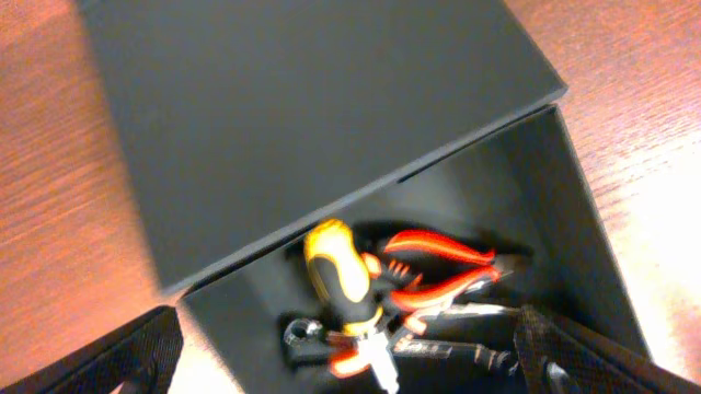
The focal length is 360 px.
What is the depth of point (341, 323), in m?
0.211
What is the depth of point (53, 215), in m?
0.240
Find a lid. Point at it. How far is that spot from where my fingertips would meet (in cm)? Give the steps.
Where the fingertips would meet: pixel (348, 323), depth ≈ 9.5 cm
Lid: pixel (288, 103), depth ≈ 16.9 cm
Ahead = object depth − fingertip depth = 16.9 − 9.5 = 7.4 cm
Right of the fingertips ≈ -2.9 cm
Down from the fingertips ≈ -7.9 cm
Distance = √(ahead² + right² + down²) = √(7.4² + (-2.9)² + (-7.9)²) = 11.2 cm
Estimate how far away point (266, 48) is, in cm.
17.8
